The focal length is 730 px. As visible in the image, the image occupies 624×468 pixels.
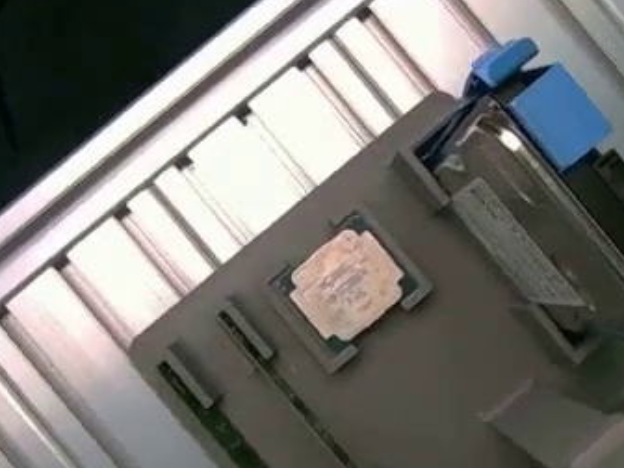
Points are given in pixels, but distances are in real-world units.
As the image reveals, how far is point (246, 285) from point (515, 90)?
0.185 m

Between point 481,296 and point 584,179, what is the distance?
5.92 inches

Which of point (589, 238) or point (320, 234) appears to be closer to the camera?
point (589, 238)

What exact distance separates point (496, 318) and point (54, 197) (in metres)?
0.231

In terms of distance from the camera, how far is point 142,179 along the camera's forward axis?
0.378 metres

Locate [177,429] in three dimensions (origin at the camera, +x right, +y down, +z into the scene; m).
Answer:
(-0.068, 0.099, 0.366)

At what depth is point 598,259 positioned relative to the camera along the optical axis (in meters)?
0.221

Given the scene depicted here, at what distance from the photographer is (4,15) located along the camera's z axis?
124.4cm

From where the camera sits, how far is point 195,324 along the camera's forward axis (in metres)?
0.364

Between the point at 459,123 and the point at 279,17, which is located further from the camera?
the point at 279,17

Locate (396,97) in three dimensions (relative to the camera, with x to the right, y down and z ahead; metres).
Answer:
(0.043, -0.069, 0.377)

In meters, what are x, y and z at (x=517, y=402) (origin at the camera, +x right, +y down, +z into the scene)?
(0.101, 0.082, 0.349)

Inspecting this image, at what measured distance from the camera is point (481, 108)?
0.234m

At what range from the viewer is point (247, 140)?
37.8cm

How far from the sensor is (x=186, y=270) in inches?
14.73

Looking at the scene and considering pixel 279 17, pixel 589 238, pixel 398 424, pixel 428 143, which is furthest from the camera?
pixel 279 17

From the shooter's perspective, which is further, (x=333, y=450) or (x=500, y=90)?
(x=333, y=450)

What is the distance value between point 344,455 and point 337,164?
0.145 m

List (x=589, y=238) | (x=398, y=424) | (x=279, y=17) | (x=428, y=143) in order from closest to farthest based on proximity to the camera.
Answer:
(x=589, y=238), (x=428, y=143), (x=398, y=424), (x=279, y=17)

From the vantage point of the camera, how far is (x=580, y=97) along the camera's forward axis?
0.702 feet

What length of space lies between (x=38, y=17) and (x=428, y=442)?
1117mm

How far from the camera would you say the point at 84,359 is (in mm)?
372

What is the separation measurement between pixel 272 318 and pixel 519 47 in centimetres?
19.4
